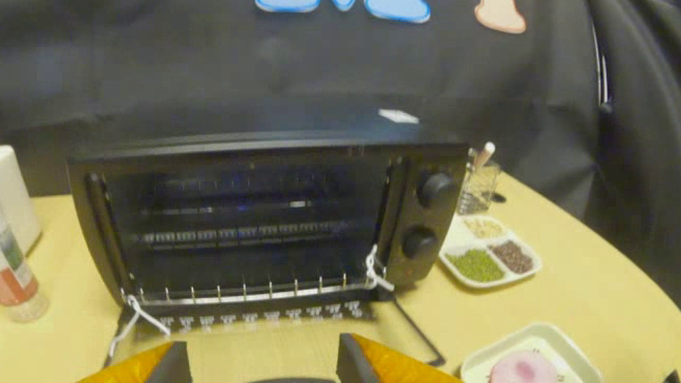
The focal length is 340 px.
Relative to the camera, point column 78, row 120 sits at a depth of 17 inches.
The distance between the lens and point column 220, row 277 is 13 inches.
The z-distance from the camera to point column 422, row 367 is 4 inches.
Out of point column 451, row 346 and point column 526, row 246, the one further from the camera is point column 526, row 246.
